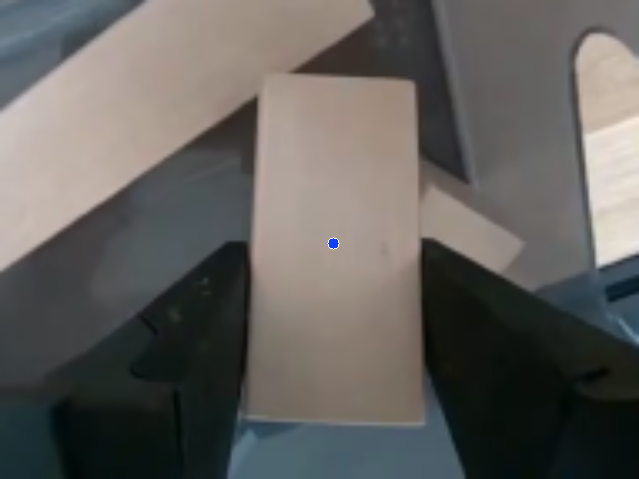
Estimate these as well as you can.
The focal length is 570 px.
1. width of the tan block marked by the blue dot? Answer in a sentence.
The width of the tan block marked by the blue dot is 3 cm.
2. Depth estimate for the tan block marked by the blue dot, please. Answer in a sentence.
From the lens, the tan block marked by the blue dot is about 10 cm away.
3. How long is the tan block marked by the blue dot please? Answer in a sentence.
From one end to the other, the tan block marked by the blue dot is roughly 6 cm.
